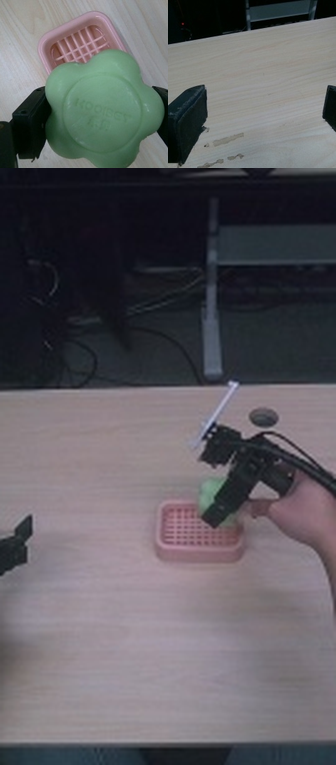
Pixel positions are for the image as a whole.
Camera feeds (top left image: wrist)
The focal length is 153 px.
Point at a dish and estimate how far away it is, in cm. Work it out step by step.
Pixel: (77, 42)
Edges: (38, 51), (115, 29)
Size in the image = sqrt((115 - 38)**2 + (51 - 29)**2) = 80 px
Physical size ~ 8.5 cm
Distance from the camera = focal length * physical size / size in the image = 153 * 8.5 / 80 = 16.3 cm
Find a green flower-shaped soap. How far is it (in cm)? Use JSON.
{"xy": [102, 108], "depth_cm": 6.9}
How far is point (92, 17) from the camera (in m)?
0.161
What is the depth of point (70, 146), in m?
0.074
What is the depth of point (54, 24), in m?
0.194
